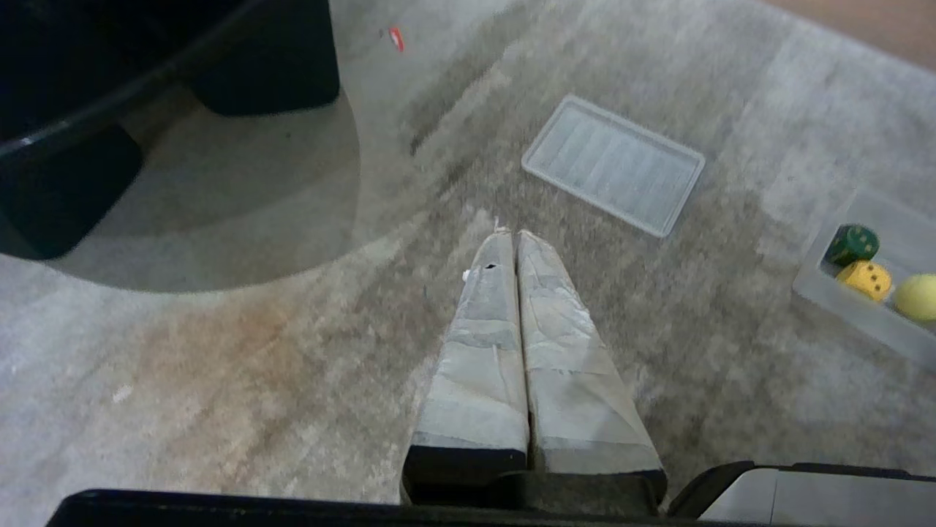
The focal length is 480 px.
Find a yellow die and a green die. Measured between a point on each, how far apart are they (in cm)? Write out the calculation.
Yellow die: pixel (866, 277), depth ≈ 66.8 cm
Green die: pixel (856, 244), depth ≈ 68.8 cm
Offset across the image ≈ 4.8 cm
Depth offset = 68.8 - 66.8 = 2.0 cm
Total distance = √(offset across the image² + depth offset²) = √(4.8² + 2.0²) = 5.2 cm
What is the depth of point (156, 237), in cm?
77.7
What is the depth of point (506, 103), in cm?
86.5
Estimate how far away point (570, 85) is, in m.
0.879
